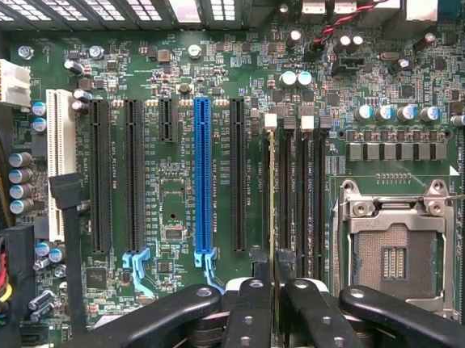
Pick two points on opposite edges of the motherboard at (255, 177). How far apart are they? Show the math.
True span ≈ 26.3 cm
Edges: (31, 188), (463, 168)
Apparent span = √((463 − 31)² + (188 − 168)²) = 432 px
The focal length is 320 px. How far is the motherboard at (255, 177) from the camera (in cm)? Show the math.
Distance from the camera = focal length × true span / apparent span = 320 × 26.3 / 432 = 19.5 cm
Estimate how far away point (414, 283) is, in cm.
19.3
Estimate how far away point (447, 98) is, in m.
0.194
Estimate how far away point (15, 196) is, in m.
0.182
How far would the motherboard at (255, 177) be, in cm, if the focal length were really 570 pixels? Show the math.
Distance from the camera = focal length × true span / apparent span = 570 × 26.3 / 432 = 34.7 cm
